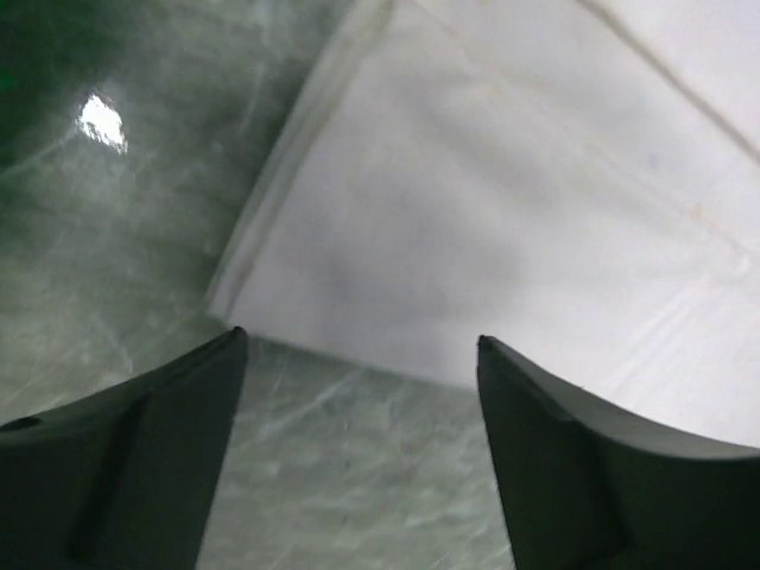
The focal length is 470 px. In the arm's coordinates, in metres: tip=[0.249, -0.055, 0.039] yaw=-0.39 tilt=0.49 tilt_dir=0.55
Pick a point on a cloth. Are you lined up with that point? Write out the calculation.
Cloth: pixel (500, 169)
Going straight down, the gripper lands at: (338, 297)
Error right in the picture ≈ 0.060 m
Error up in the picture ≈ 0.045 m
Picture right, in the arm's axes = (cos(yaw), sin(yaw)) = (cos(-0.39), sin(-0.39)) = (0.925, -0.380)
Picture up, in the arm's axes = (-sin(yaw), cos(yaw)) = (0.380, 0.925)
Move = error right × picture right + error up × picture up = 0.060 × (0.925, -0.380) + 0.045 × (0.380, 0.925) = (0.073, 0.019) m
New position = tip + move = (0.249, -0.055) + (0.073, 0.019) = (0.322, -0.036) m
Length of the move = √(0.073² + 0.019²) = 0.075 m
Lined up (within 0.02 m)? 0.075 ≥ 0.02, so no
